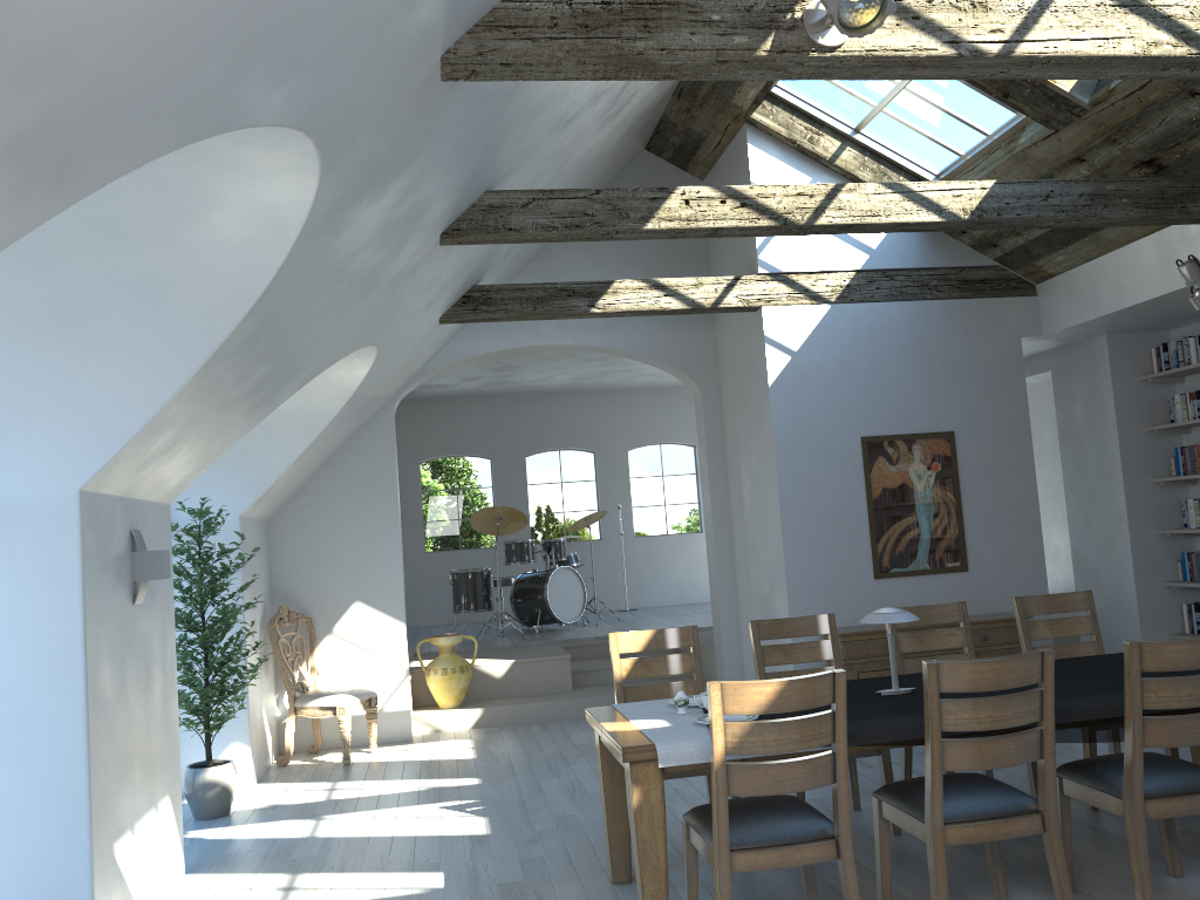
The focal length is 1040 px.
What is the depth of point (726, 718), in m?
4.05
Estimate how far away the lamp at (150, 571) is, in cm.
454.4
